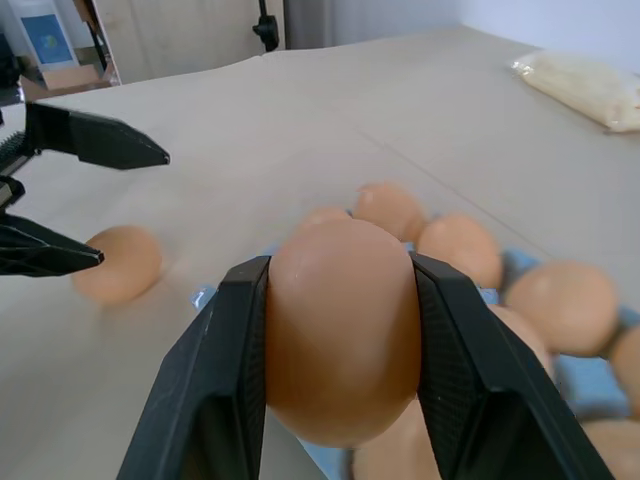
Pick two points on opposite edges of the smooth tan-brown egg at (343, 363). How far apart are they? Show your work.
Physical size ≈ 4.8 cm
Endpoints: (340, 221), (345, 446)
Size in the image = √((345 - 340)² + (446 - 221)²) = 225 px
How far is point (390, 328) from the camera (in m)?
0.077
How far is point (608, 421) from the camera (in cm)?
14.5
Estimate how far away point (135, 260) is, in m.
0.218
